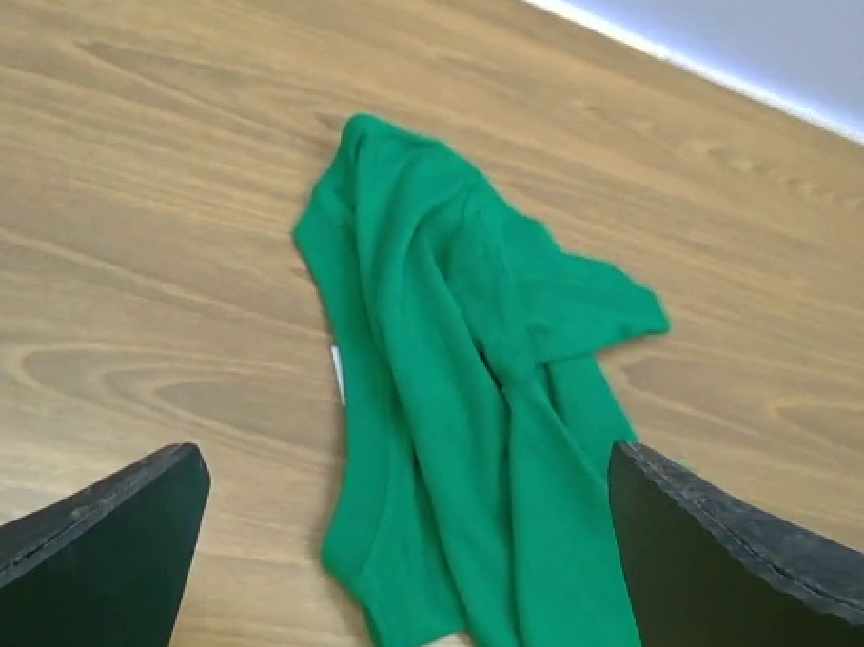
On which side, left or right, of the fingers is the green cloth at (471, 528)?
Right, as far as I can tell.

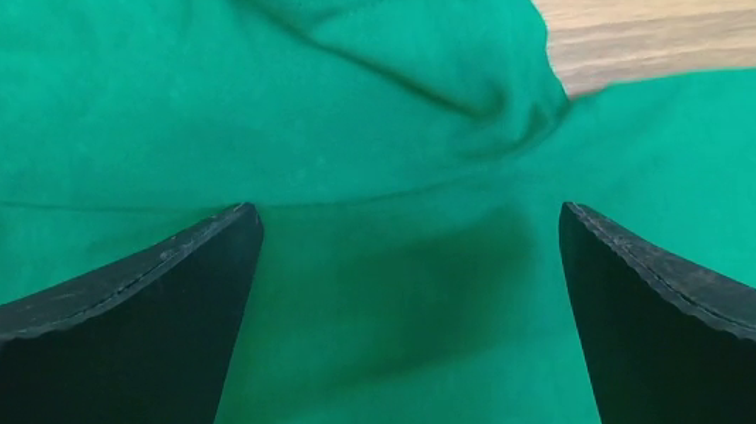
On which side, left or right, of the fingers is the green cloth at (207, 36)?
Left, as far as I can tell.

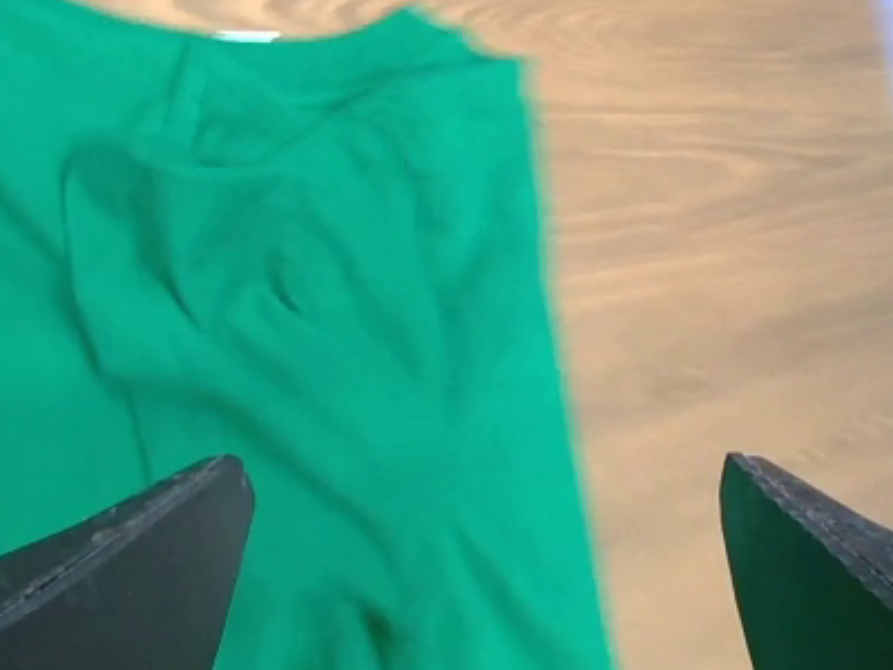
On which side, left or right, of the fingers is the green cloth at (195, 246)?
Left, as far as I can tell.

